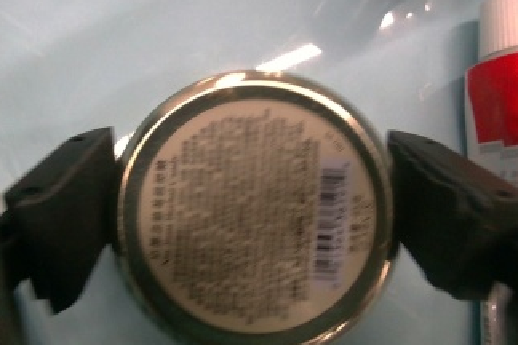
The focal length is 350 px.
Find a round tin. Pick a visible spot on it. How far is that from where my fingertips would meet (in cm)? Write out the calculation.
Where the fingertips would meet: at (240, 167), depth: about 10.8 cm
Round tin: at (255, 202), depth: about 7.4 cm
Forward = object depth - fingertip depth = 7.4 - 10.8 = -3.4 cm
Right of the fingertips: about 0.2 cm
Down from the fingertips: about 0.9 cm
Total distance = sqrt(forward^2 + right^2 + down^2) = sqrt((-3.4)^2 + 0.2^2 + 0.9^2) = 3.5 cm
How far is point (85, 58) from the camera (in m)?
0.106
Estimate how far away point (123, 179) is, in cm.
7.7
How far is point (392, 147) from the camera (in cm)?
8.3
